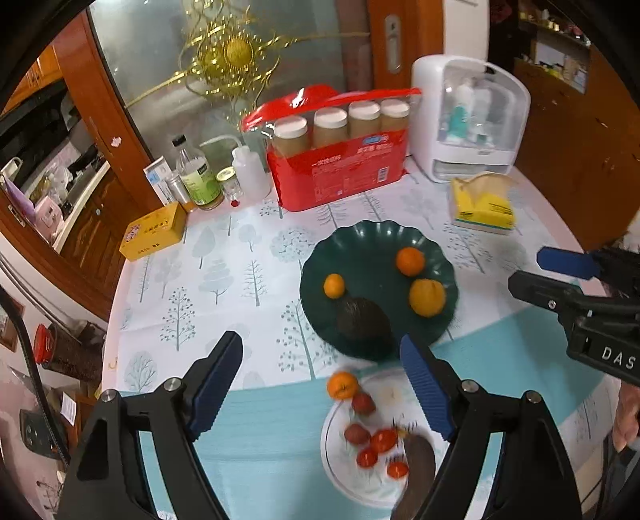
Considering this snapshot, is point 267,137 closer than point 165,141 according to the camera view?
Yes

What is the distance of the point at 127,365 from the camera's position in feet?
1.142

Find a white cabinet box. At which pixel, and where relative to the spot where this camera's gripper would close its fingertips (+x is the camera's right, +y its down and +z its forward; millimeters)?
(472, 116), offset (347, -384, 261)

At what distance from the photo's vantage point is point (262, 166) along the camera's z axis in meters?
0.496

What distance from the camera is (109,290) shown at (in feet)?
3.374

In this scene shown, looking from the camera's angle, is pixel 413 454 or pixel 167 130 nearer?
pixel 413 454

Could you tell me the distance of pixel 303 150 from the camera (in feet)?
1.203

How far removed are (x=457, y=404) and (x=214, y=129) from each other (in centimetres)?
66.4

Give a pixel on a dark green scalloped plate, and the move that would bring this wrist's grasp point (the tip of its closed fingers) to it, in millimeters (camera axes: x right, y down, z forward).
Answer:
(372, 244), offset (93, -81, 283)

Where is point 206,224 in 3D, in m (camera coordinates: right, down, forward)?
(-0.258, -0.108, 0.519)

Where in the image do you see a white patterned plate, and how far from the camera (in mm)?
(340,472), 238 mm

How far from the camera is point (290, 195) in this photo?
0.451m

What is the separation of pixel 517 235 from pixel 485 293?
0.189m

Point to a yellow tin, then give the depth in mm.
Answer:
(154,232), 469 mm

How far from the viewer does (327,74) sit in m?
0.451

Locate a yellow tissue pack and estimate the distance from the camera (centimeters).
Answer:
(484, 208), 37.4 centimeters

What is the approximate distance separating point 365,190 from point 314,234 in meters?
0.160

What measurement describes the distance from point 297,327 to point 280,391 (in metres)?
0.098

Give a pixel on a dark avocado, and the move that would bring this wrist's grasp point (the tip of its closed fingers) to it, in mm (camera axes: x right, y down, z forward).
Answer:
(361,318), offset (52, 23, 166)

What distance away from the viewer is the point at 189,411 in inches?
2.47

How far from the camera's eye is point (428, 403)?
0.079 metres

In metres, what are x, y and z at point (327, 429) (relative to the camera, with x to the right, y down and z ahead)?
(0.012, 0.208, 0.275)

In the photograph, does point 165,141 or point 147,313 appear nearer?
point 147,313
